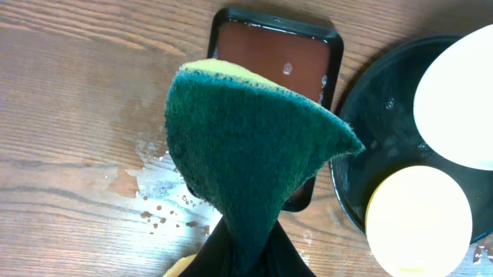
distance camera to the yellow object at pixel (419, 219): 0.429 meters
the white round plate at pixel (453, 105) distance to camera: 0.313 meters
